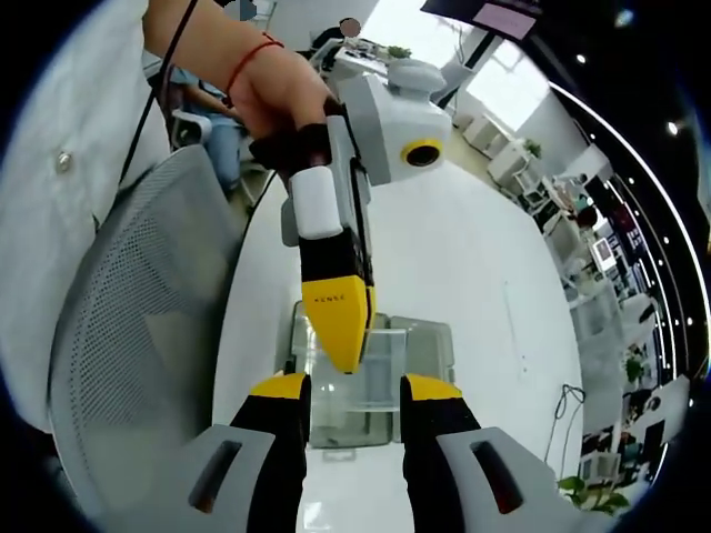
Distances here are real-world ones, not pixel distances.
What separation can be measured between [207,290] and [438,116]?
29.4 cm

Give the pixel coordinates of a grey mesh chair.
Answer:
[144, 333]

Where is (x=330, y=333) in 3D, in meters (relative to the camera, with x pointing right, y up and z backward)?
(-0.012, -0.030, -0.110)

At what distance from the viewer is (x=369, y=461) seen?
0.738 ft

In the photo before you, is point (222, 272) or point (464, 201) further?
point (464, 201)

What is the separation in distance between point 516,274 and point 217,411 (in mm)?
741

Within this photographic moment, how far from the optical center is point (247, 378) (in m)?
0.226

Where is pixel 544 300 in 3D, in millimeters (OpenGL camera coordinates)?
(640, -97, -605)

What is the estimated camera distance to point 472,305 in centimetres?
42.7

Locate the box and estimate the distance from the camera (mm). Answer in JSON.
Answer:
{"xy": [428, 344], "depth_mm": 312}

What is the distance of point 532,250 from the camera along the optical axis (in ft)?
2.413

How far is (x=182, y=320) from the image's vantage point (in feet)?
0.693

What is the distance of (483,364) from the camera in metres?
0.369

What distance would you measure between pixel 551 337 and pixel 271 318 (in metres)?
0.781

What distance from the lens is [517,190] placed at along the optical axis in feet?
9.656

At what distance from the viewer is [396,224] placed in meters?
0.443

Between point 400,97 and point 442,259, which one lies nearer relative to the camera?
point 400,97

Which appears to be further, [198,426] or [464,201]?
[464,201]

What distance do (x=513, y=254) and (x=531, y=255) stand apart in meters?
0.173
